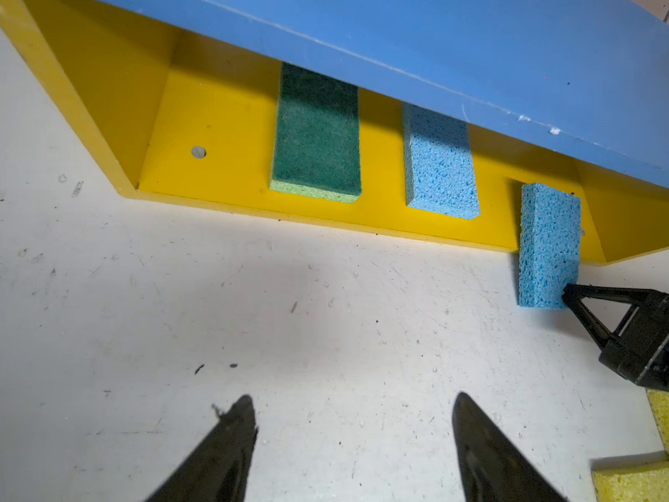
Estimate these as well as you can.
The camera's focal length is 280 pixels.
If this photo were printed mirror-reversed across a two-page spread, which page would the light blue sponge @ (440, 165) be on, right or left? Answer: left
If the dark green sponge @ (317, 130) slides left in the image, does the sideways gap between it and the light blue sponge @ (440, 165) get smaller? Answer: no
